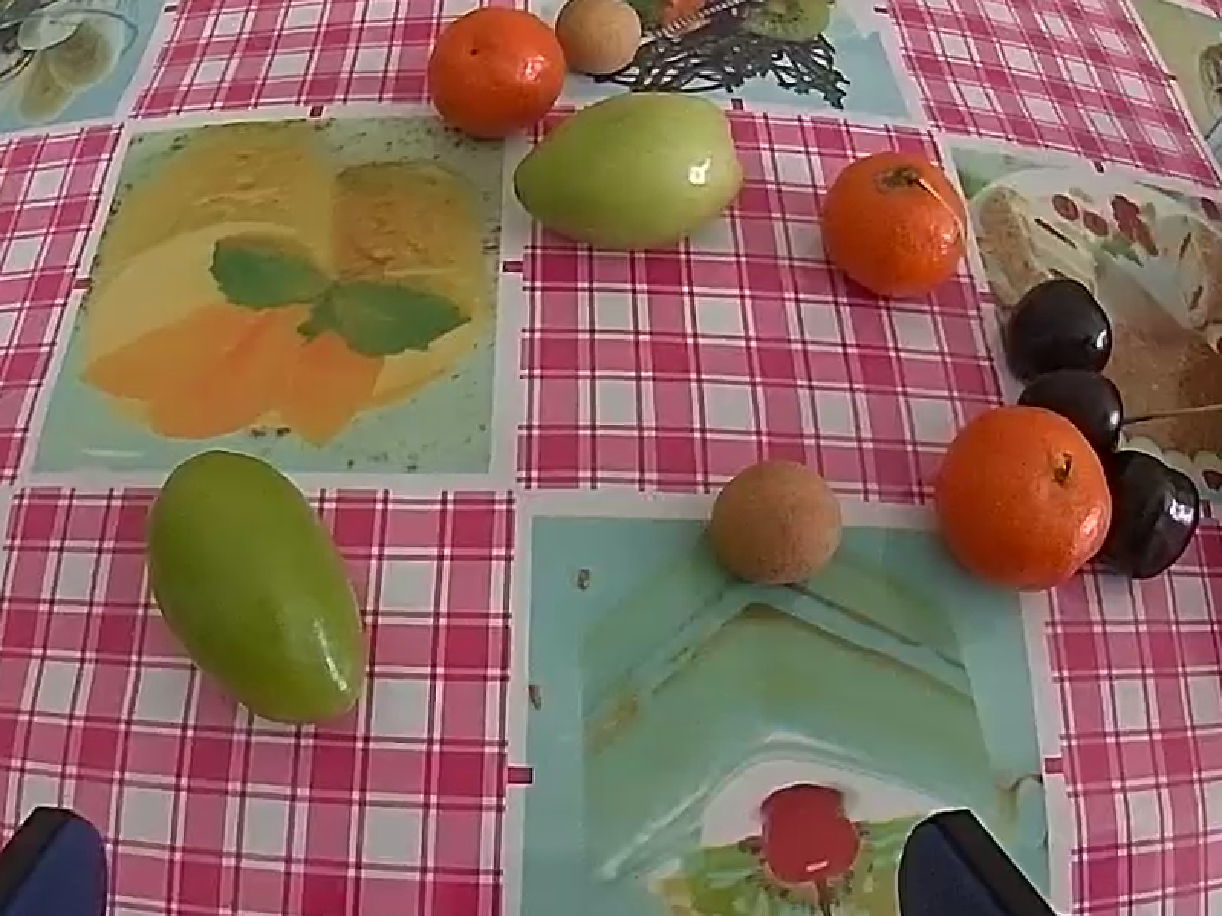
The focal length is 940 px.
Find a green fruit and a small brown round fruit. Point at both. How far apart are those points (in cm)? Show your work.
Green fruit: at (242, 565), depth: about 16.9 cm
Small brown round fruit: at (777, 516), depth: about 18.0 cm
Difference in the image plane: about 10.3 cm
Depth difference = 18.0 - 16.9 = 1.1 cm
Total distance = sqrt(difference in the image plane^2 + depth difference^2) = sqrt(10.3^2 + 1.1^2) = 10.4 cm
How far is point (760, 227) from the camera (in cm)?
23.2
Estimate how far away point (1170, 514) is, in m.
0.174
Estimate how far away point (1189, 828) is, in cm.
16.9
